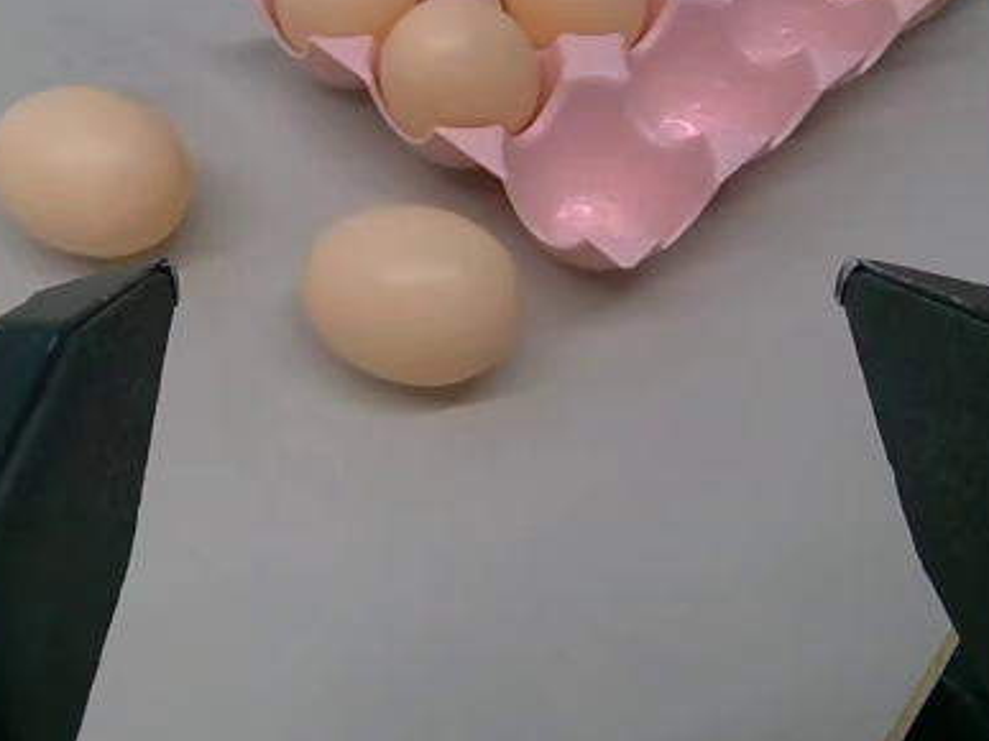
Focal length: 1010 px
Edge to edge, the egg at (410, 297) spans 4.4cm.
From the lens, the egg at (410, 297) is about 19.6cm away.
